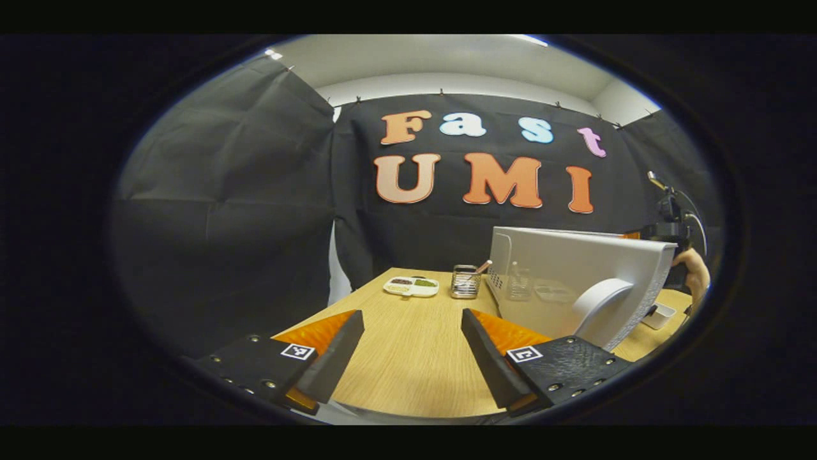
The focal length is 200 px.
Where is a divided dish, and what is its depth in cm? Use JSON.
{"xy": [412, 285], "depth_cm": 62.3}
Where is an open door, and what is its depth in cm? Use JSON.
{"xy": [562, 268], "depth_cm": 21.3}
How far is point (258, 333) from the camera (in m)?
0.568
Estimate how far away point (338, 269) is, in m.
1.100
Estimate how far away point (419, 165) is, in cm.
93.2
